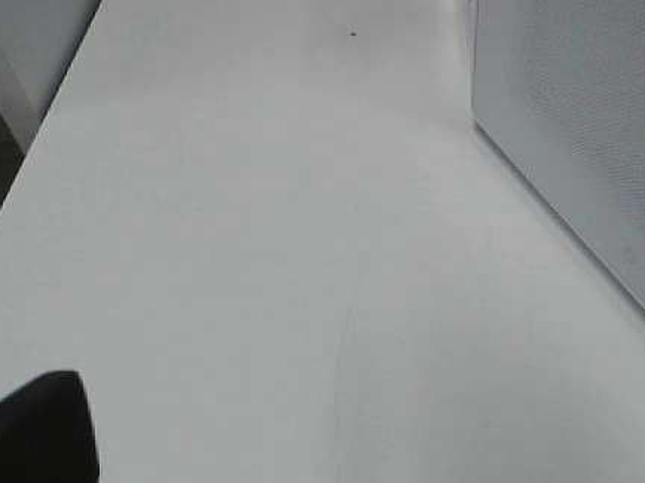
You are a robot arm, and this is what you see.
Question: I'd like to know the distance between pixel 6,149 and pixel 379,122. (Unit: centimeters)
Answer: About 149.5 centimeters

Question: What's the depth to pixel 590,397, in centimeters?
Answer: About 38.6 centimeters

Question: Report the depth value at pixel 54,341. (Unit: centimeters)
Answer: About 46.0 centimeters

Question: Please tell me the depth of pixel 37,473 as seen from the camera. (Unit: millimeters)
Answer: About 106 millimeters

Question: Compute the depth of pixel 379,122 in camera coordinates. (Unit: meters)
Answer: About 0.568 meters

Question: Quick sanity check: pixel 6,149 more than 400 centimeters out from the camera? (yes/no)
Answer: No

